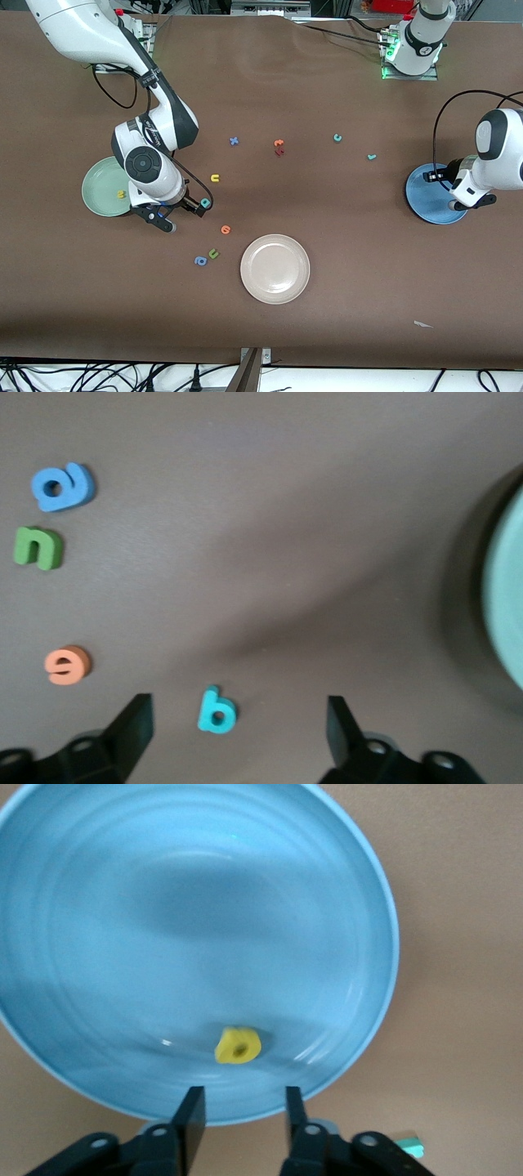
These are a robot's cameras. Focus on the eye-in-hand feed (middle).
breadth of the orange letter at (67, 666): 1 in
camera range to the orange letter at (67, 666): 8 in
